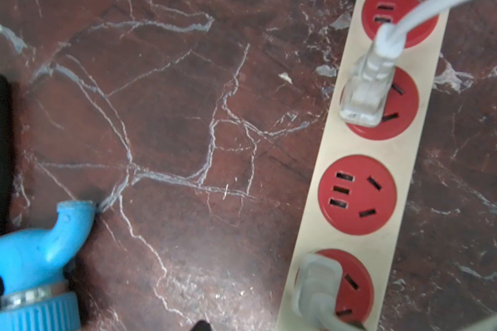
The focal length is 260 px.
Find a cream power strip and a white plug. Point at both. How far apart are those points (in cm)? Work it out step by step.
Cream power strip: at (358, 191), depth ≈ 12.6 cm
White plug: at (373, 72), depth ≈ 10.1 cm
Gap across the image ≈ 4.4 cm
Depth gap = 12.6 − 10.1 = 2.5 cm
Distance = √(gap across the image² + depth gap²) = √(4.4² + 2.5²) = 5.1 cm
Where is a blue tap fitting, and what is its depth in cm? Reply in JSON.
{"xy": [28, 256], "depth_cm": 15.1}
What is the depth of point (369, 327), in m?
0.122
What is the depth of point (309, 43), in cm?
16.8
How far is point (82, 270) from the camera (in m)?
0.175
